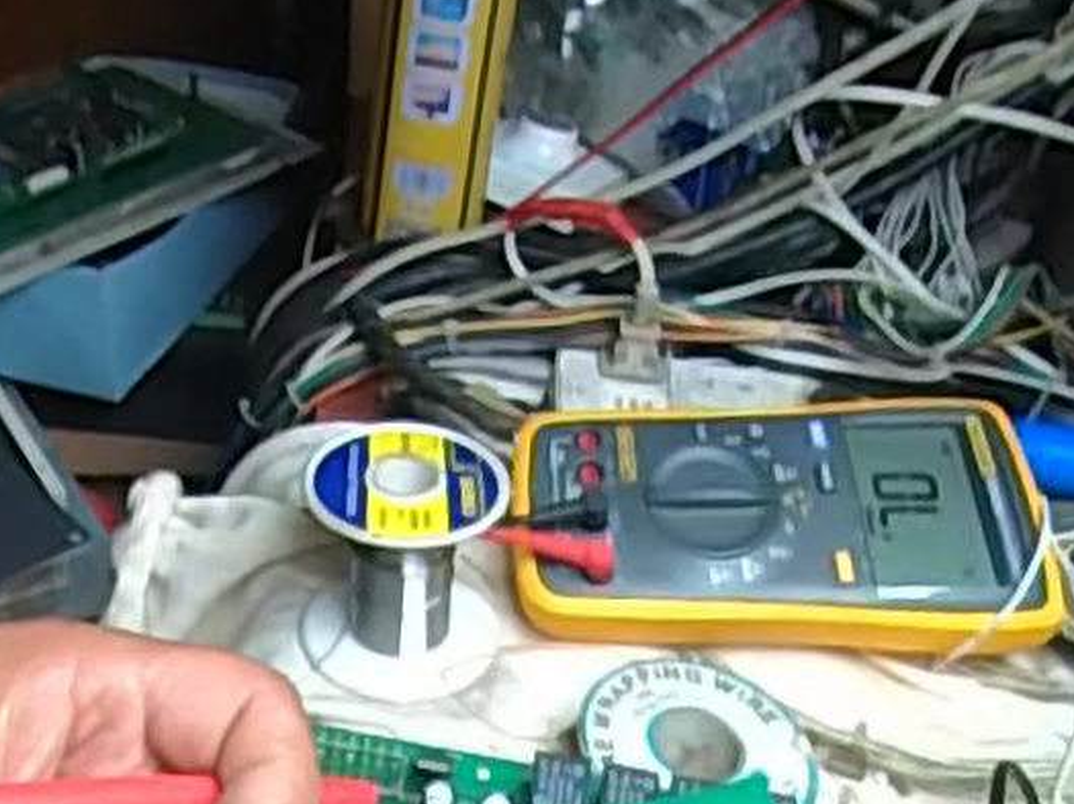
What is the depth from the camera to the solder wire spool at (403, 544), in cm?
47.7
